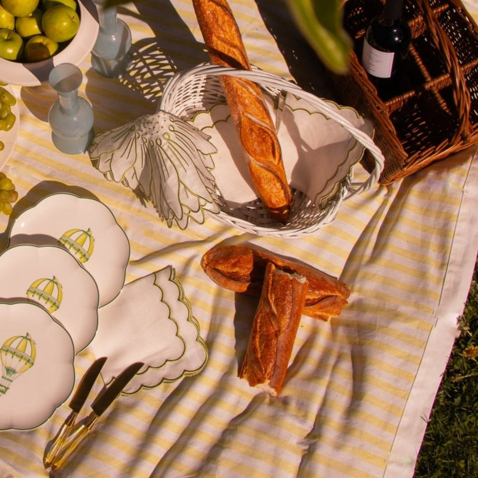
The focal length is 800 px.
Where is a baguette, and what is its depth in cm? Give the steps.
Location: (253, 273)
Opposite edges: (203, 256), (345, 299)
Span in pixels = sqrt((345 - 203)**2 + (299 - 256)**2) = 148 px
Real span ~ 25.8 cm
Distance = focal length * real span / span in pixels = 800 * 25.8 / 148 = 139.5 cm
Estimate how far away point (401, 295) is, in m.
1.41
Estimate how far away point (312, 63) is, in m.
1.57
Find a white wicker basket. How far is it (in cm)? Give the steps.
Location: (254, 213)
Opposite edges: (182, 71), (334, 216)
Span in pixels = sqrt((334 - 182)**2 + (216 - 71)**2) = 210 px
Real span ~ 35.5 cm
Distance = focal length * real span / span in pixels = 800 * 35.5 / 210 = 135.2 cm
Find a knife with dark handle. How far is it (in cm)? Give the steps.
Location: (74, 408)
Opposite edges: (45, 467), (102, 357)
Span in pixels = sqrt((102 - 45)**2 + (467 - 357)**2) = 124 px
Real span ~ 20.7 cm
Distance = focal length * real span / span in pixels = 800 * 20.7 / 124 = 133.5 cm
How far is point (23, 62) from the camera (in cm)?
136.4
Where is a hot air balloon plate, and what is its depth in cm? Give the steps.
Location: (78, 237)
Opposite edges: (31, 207), (125, 267)
Span in pixels = sqrt((125 - 31)**2 + (267 - 207)**2) = 112 px
Real span ~ 19.4 cm
Distance = focal length * real span / span in pixels = 800 * 19.4 / 112 = 138.6 cm
